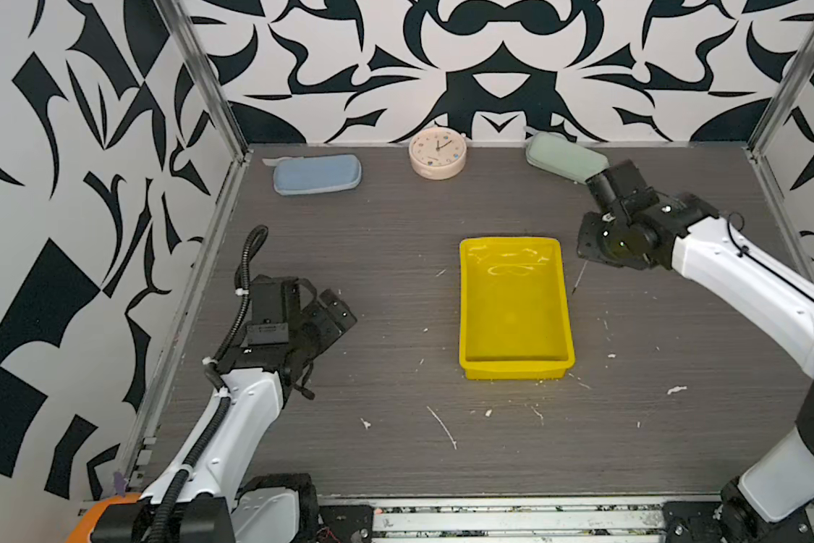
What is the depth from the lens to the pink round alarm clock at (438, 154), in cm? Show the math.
Physical size ≈ 12.5 cm
Edge pixels: (409, 154), (467, 154)
Size in pixels = 467 − 409 = 58 px
Focal length ≈ 550 px
Distance = focal length × physical size ÷ size in pixels = 550 × 12.5 ÷ 58 = 118.5 cm
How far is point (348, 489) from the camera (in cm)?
79.4
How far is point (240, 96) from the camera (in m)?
1.18
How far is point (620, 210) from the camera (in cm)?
66.3
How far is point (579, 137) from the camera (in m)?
1.27
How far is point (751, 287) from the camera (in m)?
0.52
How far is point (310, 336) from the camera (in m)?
0.76
